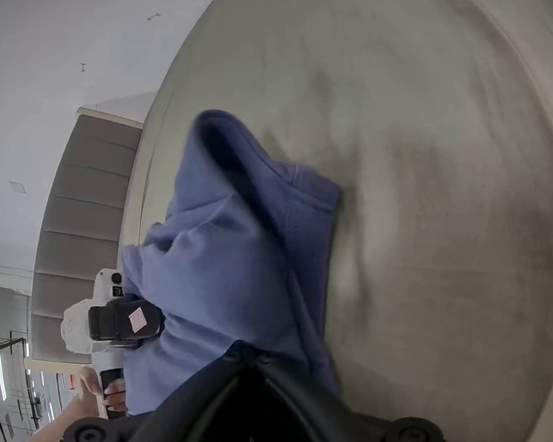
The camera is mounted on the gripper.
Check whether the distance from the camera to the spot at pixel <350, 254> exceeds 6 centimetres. Yes
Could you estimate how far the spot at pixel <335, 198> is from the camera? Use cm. Maybe 9.4 centimetres.
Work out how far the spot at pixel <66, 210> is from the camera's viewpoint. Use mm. Estimated at 675 millimetres.
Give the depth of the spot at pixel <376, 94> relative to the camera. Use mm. The depth is 84 millimetres.
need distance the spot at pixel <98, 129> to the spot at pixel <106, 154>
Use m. Around 0.169 metres.
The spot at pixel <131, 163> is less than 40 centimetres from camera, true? No
